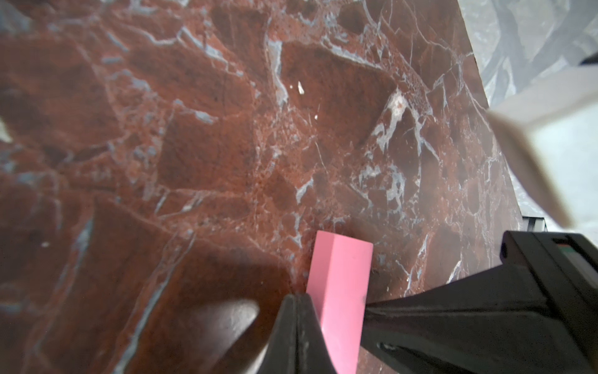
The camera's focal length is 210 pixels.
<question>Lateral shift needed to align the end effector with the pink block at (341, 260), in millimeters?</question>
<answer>Right: 21 millimeters.</answer>
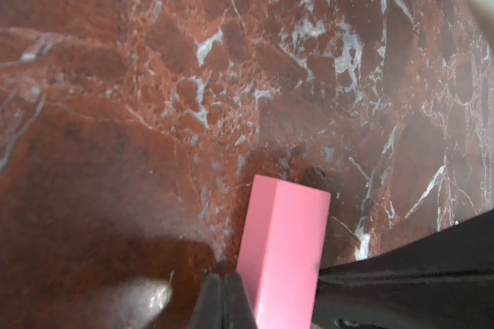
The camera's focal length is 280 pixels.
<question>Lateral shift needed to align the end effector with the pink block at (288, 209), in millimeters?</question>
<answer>Right: 23 millimeters.</answer>
